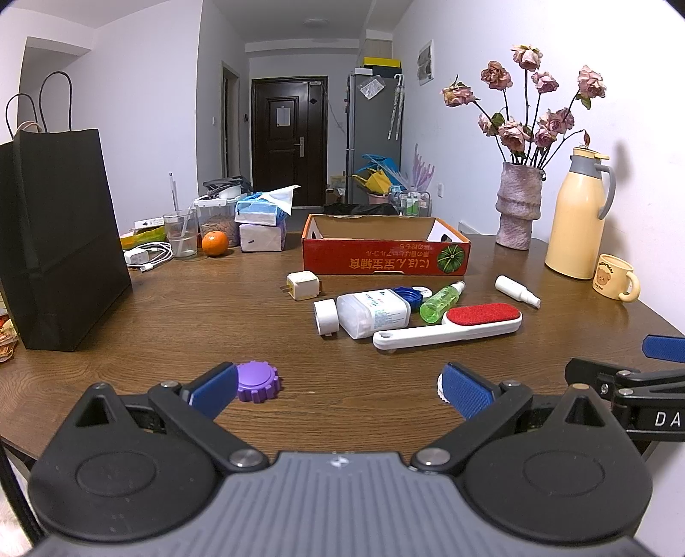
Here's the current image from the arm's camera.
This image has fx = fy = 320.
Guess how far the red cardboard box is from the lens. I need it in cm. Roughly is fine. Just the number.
60
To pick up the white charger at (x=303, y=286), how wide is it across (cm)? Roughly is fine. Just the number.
5
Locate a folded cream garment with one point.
Not in view
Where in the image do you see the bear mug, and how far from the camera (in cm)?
(x=615, y=277), 51 cm
